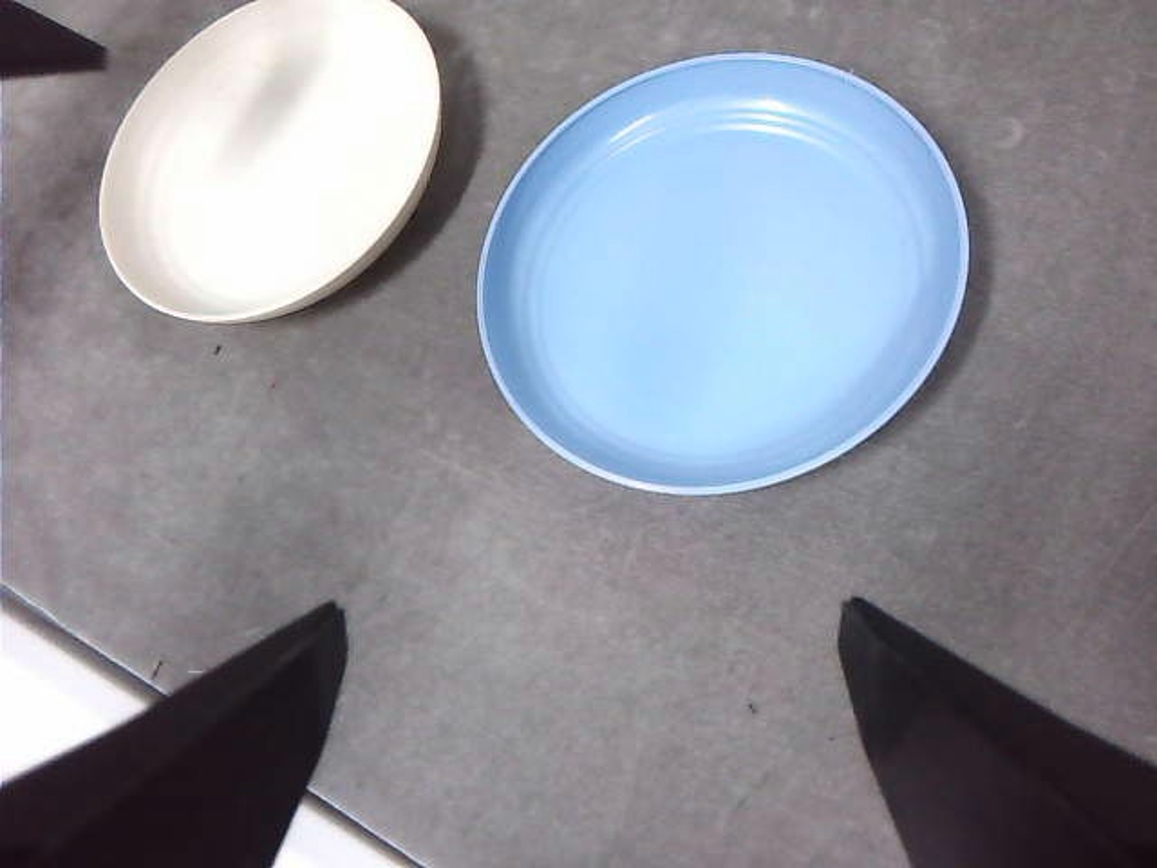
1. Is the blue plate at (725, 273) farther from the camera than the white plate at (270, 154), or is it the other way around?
It's the white plate.
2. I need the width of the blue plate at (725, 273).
roughly 0.200 metres
